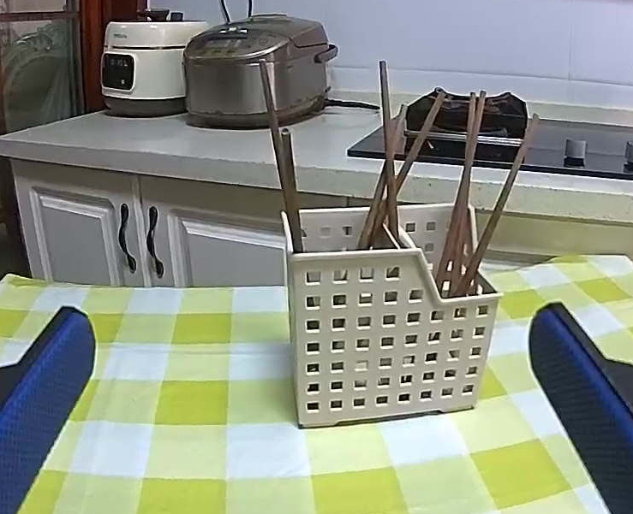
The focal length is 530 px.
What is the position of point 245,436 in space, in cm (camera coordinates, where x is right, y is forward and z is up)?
(-5.2, 38.0, -13.7)

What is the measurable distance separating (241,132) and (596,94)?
0.813 meters

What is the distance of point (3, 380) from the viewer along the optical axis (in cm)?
8.8

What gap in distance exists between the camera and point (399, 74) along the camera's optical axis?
1.216 m

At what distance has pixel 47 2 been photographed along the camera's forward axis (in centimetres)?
119.5

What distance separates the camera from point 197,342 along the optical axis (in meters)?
0.494

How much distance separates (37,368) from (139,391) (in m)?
0.354

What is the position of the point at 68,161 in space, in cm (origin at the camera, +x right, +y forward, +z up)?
(-46.9, 91.1, 16.7)

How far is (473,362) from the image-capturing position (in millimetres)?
378

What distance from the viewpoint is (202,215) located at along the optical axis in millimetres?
867

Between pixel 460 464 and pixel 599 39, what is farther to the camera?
pixel 599 39

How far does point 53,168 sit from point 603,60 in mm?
1231

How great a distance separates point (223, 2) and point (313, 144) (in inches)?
27.71

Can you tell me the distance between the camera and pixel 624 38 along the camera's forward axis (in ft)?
3.243

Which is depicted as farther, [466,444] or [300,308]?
[466,444]

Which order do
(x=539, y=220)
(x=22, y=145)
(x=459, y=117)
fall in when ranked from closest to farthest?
(x=539, y=220) → (x=459, y=117) → (x=22, y=145)

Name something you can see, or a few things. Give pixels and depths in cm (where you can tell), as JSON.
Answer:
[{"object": "cream perforated utensil basket", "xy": [388, 337], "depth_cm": 35.8}, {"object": "black hob", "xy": [581, 149], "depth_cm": 69.6}, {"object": "kitchen counter", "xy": [161, 136]}]

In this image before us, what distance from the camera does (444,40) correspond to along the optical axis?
1.144 meters
